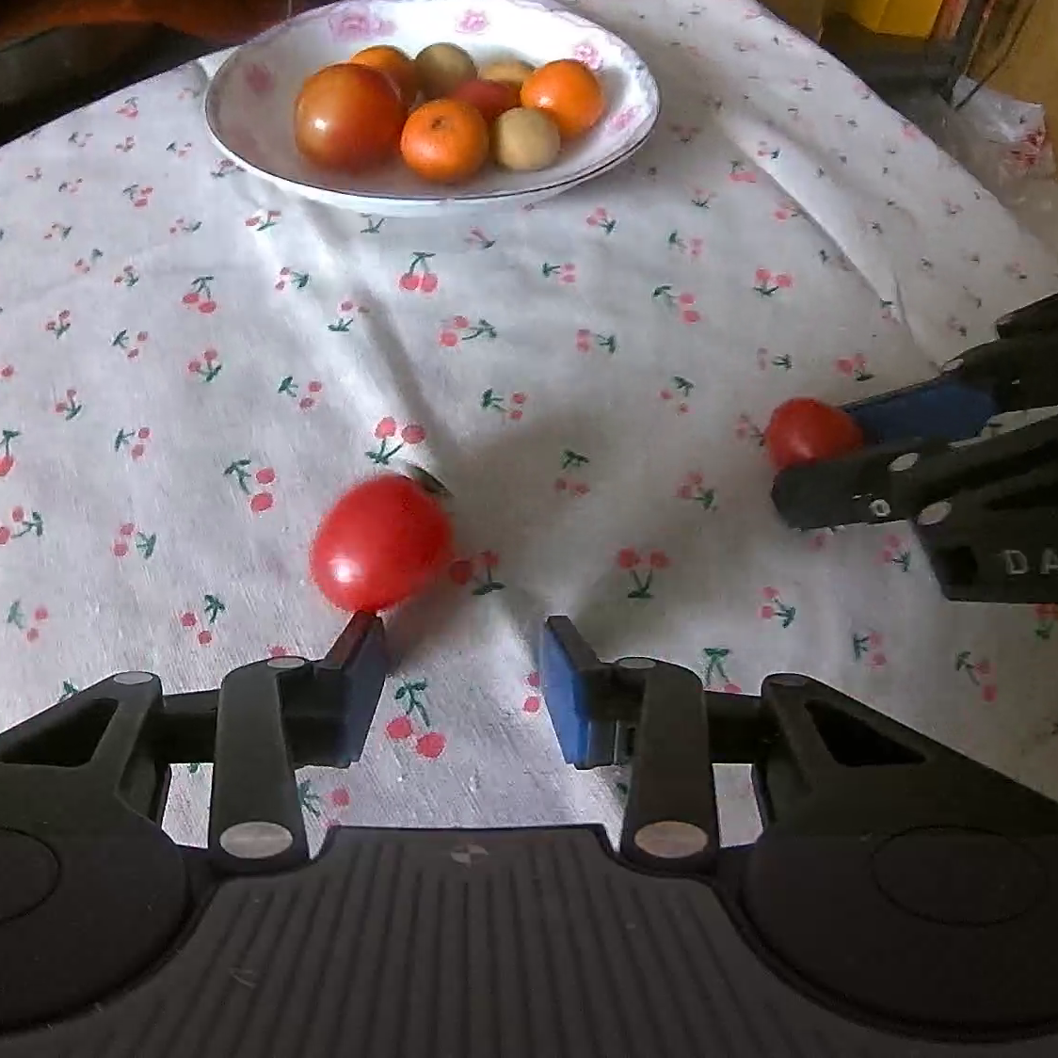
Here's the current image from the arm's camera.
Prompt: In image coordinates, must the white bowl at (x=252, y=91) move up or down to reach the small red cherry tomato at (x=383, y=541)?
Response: Down.

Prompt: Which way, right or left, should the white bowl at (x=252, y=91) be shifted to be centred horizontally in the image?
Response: Right.

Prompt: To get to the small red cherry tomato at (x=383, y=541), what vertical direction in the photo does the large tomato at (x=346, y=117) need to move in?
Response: Down.

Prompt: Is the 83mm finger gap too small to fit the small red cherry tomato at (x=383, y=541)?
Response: No.

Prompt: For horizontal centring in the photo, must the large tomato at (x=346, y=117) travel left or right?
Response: Right.

